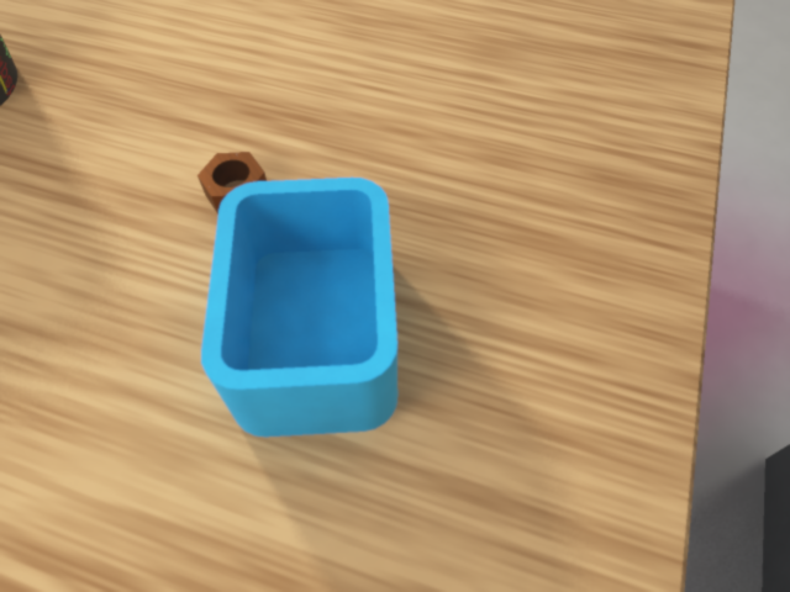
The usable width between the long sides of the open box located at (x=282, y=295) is 4.9 centimetres.
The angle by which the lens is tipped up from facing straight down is 32 deg.
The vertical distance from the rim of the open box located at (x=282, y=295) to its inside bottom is 3.7 centimetres.
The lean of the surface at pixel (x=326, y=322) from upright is 90 deg.
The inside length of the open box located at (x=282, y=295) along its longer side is 7.1 centimetres.
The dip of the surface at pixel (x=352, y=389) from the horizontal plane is 89 deg.
